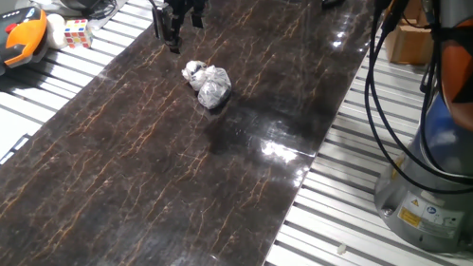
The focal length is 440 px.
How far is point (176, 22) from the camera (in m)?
0.757
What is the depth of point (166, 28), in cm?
73.7
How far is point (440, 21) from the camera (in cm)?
49.8
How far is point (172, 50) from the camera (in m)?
0.790
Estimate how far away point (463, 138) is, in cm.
52.2
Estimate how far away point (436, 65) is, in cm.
52.0
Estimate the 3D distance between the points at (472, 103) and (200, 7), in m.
0.511
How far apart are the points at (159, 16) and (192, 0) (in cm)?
8.6
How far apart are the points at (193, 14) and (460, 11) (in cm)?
50.7
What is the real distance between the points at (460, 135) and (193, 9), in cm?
52.8
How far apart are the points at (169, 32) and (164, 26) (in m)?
0.019
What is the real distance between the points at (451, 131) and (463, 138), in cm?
1.6
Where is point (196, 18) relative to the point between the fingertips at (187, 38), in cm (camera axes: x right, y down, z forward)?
1.7, -4.1, 1.3
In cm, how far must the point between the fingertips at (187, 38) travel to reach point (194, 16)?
4.8
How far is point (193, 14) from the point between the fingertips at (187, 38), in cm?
5.0
